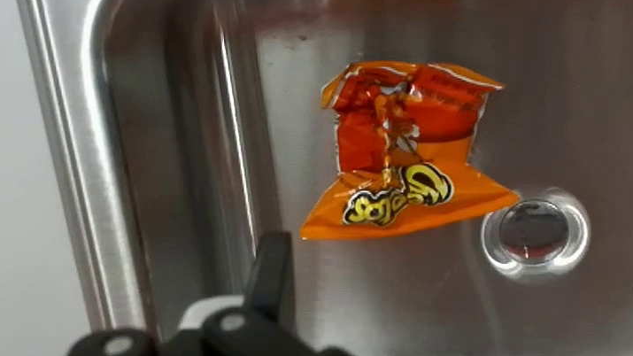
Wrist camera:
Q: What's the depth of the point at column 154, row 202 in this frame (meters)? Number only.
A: 0.336
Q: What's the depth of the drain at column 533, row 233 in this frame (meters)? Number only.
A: 0.400
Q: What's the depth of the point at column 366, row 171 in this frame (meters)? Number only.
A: 0.371
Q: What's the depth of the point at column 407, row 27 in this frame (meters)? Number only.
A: 0.380
